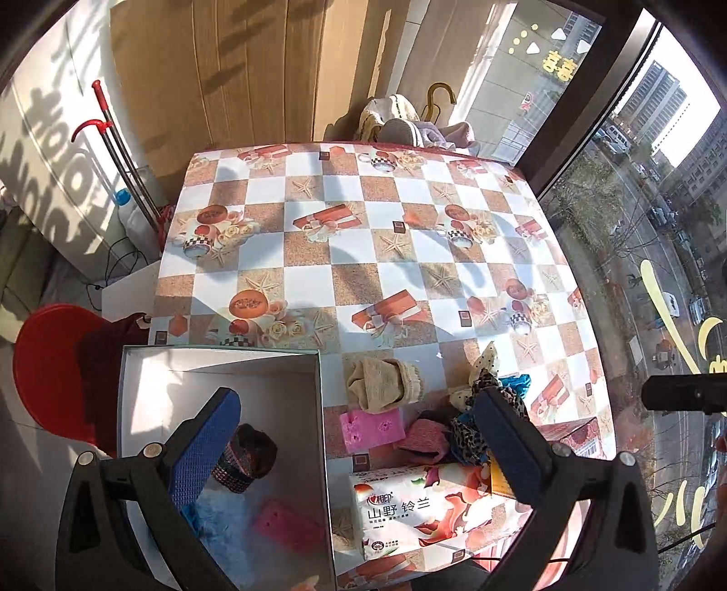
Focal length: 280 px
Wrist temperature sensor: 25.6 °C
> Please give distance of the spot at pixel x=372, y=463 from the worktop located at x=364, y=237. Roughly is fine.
around 318 mm
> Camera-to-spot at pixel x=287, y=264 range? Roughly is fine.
around 379 mm
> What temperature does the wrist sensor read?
25.6 °C
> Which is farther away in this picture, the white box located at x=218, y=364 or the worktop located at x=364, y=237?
the worktop
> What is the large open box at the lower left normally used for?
Storage
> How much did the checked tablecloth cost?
The photo can't show its price
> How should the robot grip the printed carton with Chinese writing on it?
Gently, so it isn't crushed
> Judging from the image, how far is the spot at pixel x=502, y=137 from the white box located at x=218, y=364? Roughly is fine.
around 4284 mm
